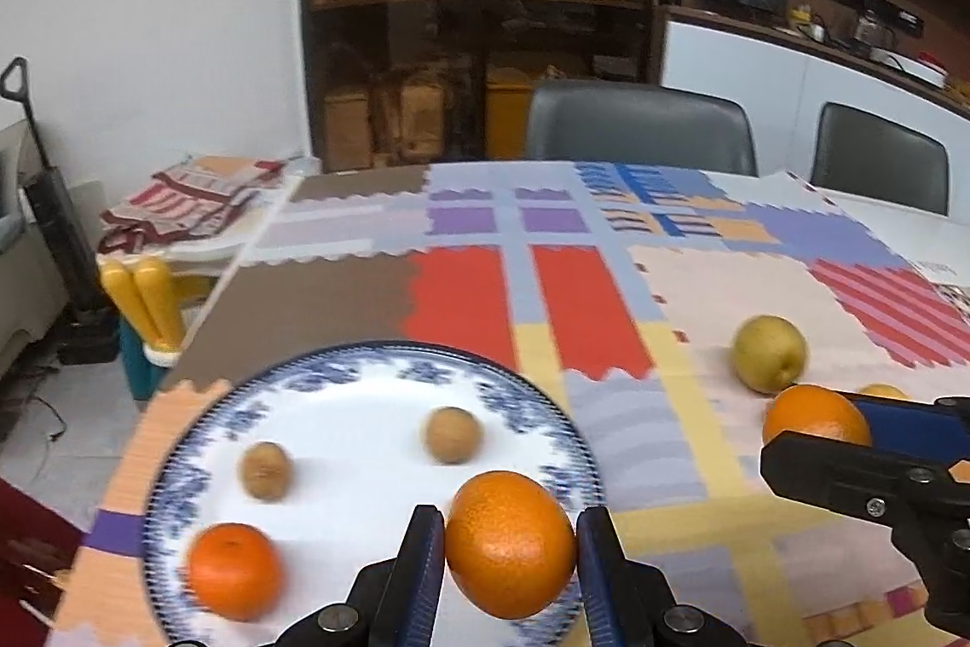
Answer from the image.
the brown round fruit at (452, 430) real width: 2.7 cm.
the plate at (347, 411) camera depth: 27.0 cm.
